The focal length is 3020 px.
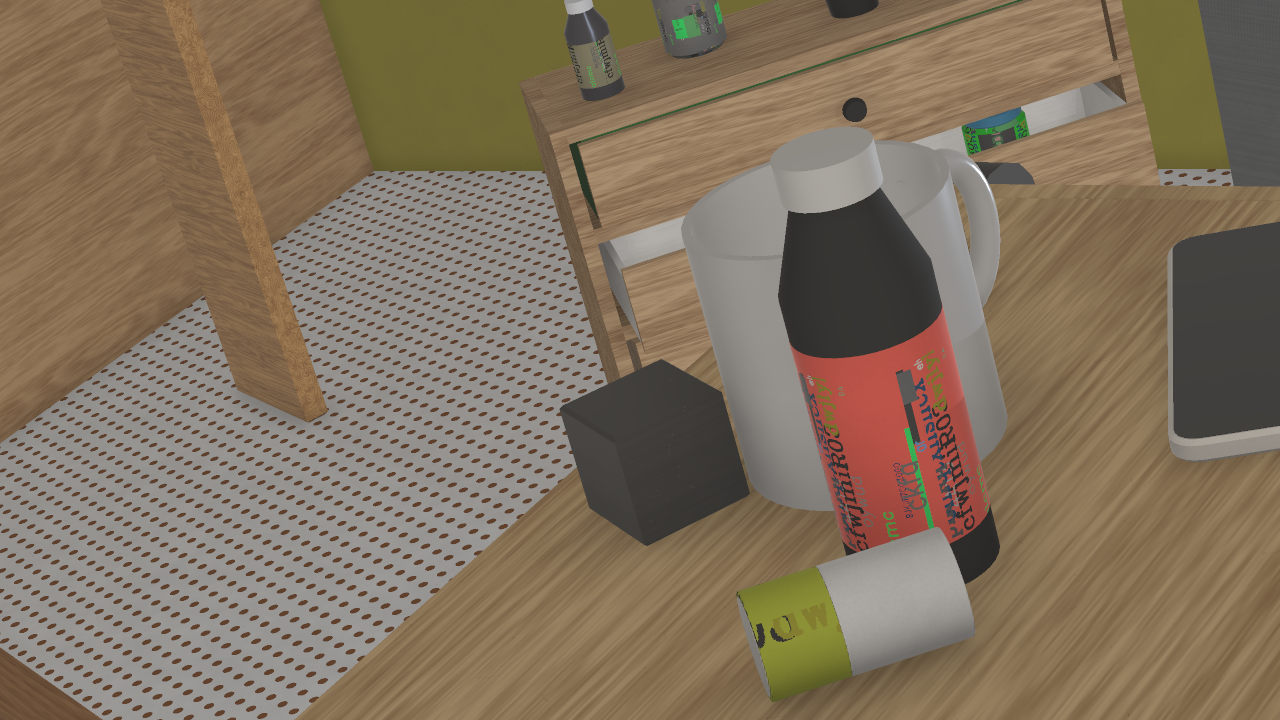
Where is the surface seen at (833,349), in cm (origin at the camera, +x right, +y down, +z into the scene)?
(5.5, -0.3, 86.0)

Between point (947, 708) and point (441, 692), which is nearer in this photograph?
point (947, 708)

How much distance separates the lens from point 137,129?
480.4cm

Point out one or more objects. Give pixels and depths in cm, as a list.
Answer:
- battery (856, 613): 84.3 cm
- bottle (876, 356): 85.8 cm

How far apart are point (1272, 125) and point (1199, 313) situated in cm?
232.0

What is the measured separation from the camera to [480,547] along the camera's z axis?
151.97 inches

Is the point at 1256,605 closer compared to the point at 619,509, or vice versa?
the point at 1256,605

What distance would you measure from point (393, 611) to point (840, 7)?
3.166 feet

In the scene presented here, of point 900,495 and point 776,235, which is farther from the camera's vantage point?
point 776,235

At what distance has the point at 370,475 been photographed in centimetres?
414.3

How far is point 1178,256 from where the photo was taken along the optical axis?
3.405 ft

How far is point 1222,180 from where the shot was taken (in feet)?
14.07

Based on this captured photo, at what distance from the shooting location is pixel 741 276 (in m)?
0.93

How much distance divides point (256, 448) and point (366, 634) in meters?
0.67

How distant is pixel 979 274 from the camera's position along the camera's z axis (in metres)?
1.01

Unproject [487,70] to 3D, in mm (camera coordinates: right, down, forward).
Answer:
(-253, -481, 5008)

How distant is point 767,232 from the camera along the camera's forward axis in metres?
1.00

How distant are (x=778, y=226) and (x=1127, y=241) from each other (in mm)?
153
